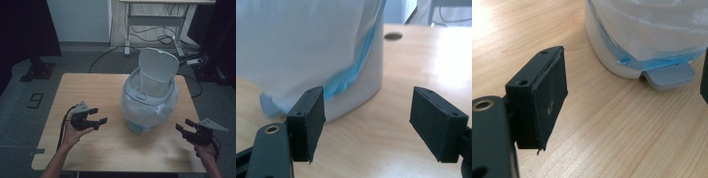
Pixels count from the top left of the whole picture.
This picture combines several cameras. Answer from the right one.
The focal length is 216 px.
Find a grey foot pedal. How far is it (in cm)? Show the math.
Pixel: (669, 77)
Endpoints: (667, 66), (672, 88)
Size in pixels = sqrt((672 - 667)^2 + (88 - 66)^2) = 23 px
Actual size ≈ 3.0 cm
Distance = focal length * actual size / size in pixels = 216 * 3.0 / 23 = 28.2 cm
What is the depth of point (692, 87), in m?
0.315
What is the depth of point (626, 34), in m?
0.222
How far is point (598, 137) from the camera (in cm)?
24.1
